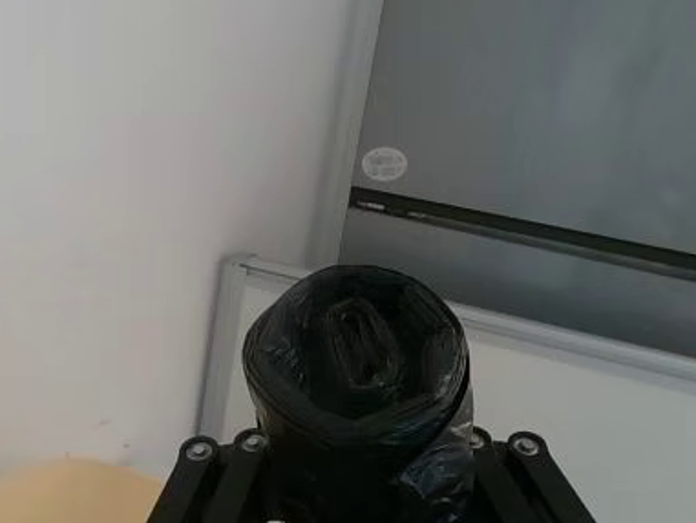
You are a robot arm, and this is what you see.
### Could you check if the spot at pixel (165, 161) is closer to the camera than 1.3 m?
yes

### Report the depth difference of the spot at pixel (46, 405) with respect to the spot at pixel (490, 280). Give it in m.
approximately -0.481 m

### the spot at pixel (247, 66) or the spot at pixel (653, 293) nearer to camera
the spot at pixel (247, 66)

